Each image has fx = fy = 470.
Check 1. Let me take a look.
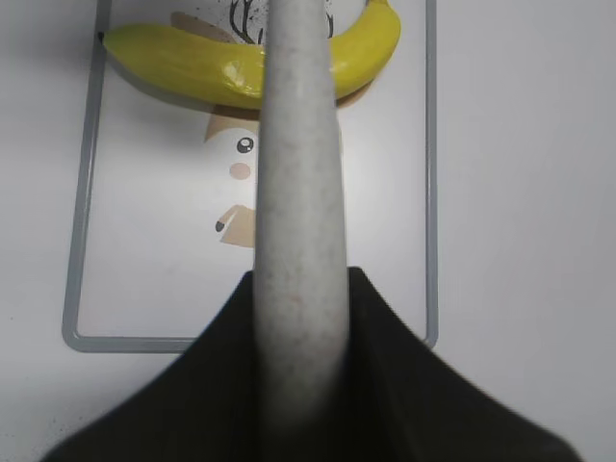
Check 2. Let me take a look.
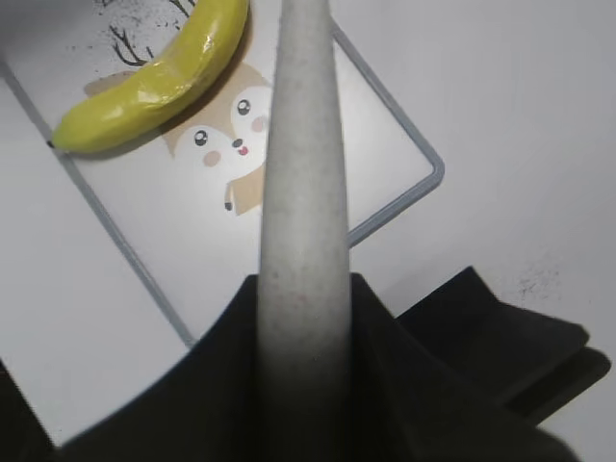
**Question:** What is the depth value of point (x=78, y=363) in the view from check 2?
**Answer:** 349 mm

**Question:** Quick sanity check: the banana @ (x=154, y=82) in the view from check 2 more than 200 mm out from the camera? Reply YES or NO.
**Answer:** YES

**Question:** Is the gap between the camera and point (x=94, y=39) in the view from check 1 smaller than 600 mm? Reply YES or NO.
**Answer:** YES

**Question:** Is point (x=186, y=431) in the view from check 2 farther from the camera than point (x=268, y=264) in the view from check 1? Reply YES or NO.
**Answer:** NO

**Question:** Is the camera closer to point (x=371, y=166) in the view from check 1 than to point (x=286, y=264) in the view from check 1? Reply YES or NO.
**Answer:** NO

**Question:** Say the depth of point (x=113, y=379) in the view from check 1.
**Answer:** 279 mm

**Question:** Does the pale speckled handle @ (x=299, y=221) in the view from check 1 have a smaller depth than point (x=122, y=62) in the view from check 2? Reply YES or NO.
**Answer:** YES

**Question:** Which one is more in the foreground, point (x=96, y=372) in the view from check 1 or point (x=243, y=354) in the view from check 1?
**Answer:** point (x=243, y=354) in the view from check 1

